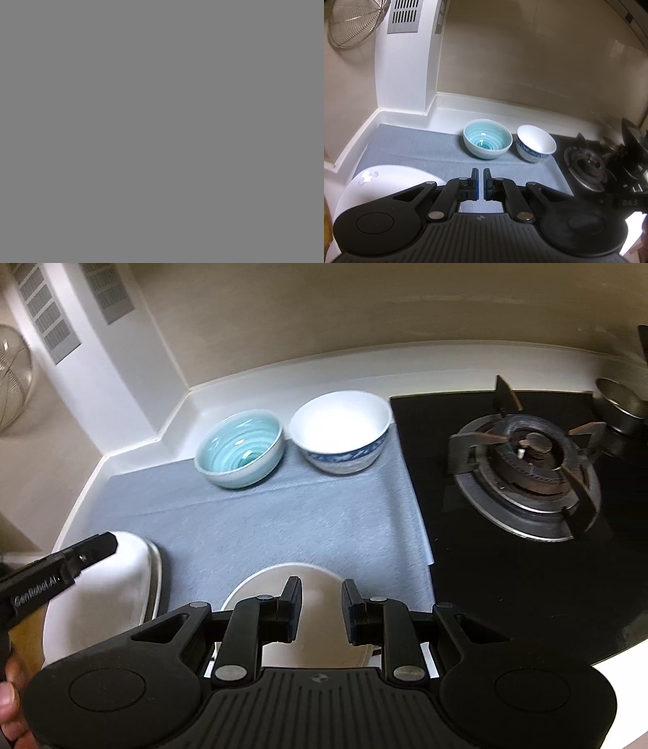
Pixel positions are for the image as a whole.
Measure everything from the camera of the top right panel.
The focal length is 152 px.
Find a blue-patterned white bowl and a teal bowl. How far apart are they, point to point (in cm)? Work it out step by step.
Blue-patterned white bowl: pixel (535, 143), depth: about 41.8 cm
Teal bowl: pixel (487, 139), depth: about 39.8 cm
Offset in the image plane: about 14.1 cm
Depth offset = 41.8 - 39.8 = 2.0 cm
Total distance = sqrt(offset in the image plane^2 + depth offset^2) = sqrt(14.1^2 + 2.0^2) = 14.2 cm
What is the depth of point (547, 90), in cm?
53.1
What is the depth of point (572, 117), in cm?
61.2
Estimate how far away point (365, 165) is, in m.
0.242
